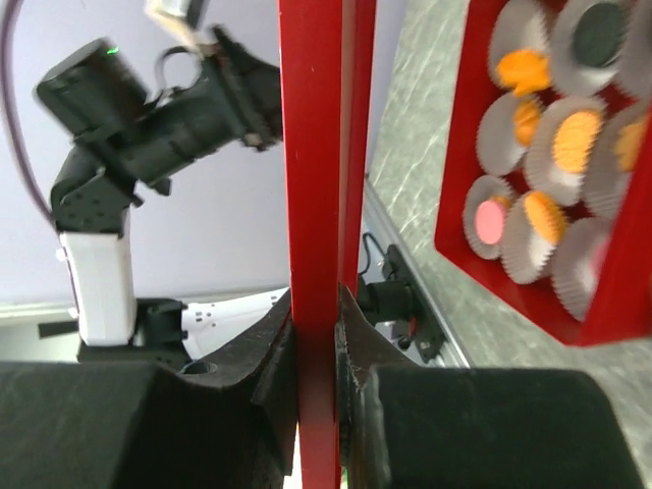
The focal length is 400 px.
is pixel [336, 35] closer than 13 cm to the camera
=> Yes.
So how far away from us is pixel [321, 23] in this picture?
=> 7.3 cm.
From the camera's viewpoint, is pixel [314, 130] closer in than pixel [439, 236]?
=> Yes.
